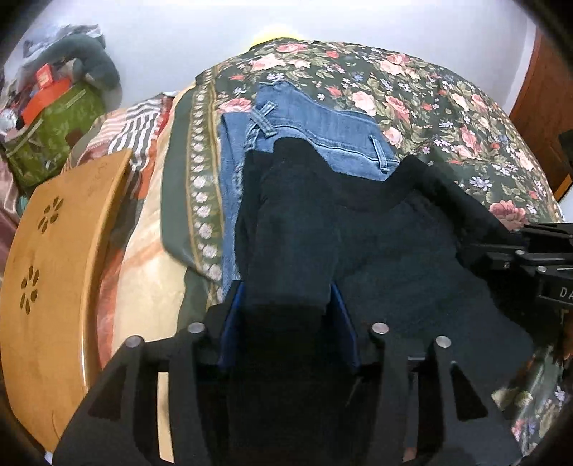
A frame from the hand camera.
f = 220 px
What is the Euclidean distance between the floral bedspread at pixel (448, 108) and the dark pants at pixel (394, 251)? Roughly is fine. 36 cm
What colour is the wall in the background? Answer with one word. White
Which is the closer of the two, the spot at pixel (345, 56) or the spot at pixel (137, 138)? the spot at pixel (345, 56)
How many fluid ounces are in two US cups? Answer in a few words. 16 fluid ounces
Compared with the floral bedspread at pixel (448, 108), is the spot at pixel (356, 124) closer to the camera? yes
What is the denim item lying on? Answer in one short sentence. The denim item is lying on a floral bedspread.
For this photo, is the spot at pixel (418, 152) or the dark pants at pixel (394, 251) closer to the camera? the dark pants at pixel (394, 251)
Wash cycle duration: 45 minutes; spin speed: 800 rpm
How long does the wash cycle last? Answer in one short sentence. The wash cycle lasts 45 minutes.
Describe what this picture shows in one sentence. A black gripper is reaching toward dark and denim clothing lying on a patterned fabric cover, with a wooden panel at the left.
